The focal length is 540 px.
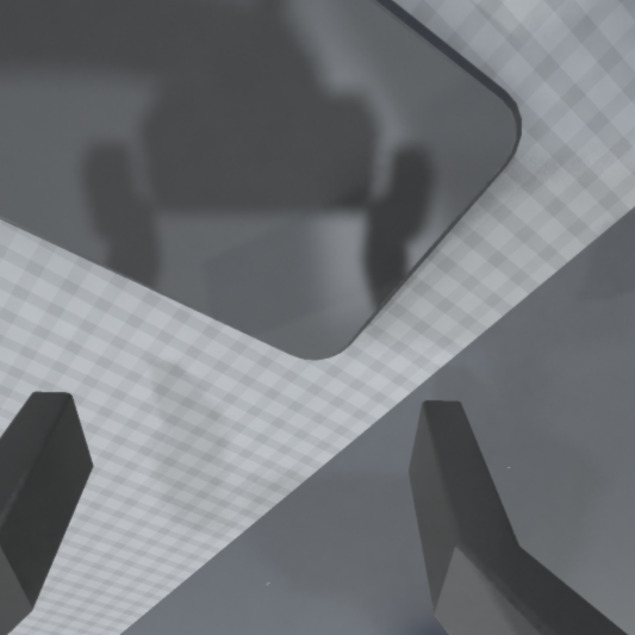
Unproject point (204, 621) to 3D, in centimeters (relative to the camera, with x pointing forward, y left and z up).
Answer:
(22.5, 4.7, -12.6)

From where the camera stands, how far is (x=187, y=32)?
88 mm

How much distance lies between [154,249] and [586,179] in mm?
93

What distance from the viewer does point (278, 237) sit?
111 mm

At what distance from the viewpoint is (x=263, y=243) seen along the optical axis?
0.11 metres

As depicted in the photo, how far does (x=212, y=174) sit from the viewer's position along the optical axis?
0.337 feet

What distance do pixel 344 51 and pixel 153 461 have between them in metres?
0.13

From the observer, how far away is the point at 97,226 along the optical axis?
0.11 metres

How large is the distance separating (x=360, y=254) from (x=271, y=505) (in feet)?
0.34

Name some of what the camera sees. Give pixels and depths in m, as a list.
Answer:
- phone (237, 142): 0.099 m

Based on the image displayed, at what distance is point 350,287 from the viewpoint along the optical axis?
0.12 metres

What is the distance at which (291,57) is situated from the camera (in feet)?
0.30

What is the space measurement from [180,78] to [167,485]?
0.409 ft

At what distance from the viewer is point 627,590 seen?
0.735ft

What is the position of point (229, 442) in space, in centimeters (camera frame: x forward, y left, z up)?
(16.0, 2.6, -3.7)
